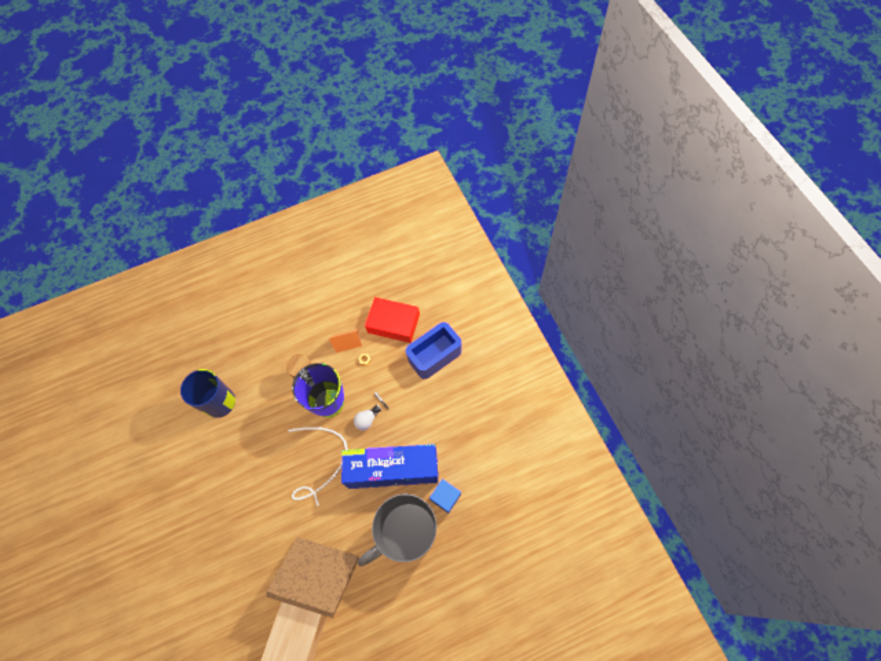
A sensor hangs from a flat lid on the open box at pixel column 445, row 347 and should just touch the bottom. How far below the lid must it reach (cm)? 3.2 cm
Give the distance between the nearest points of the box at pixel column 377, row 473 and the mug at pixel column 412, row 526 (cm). 2.2 cm
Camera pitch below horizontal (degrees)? 67°
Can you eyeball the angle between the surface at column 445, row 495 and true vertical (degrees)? 90°
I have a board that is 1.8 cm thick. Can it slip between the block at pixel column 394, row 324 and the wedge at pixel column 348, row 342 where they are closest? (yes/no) No
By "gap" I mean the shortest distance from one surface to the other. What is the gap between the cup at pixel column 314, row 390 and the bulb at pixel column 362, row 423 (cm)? 2.3 cm
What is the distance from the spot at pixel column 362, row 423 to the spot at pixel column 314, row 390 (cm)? 9.0 cm
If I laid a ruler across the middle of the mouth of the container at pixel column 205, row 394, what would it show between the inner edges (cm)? 5.0 cm
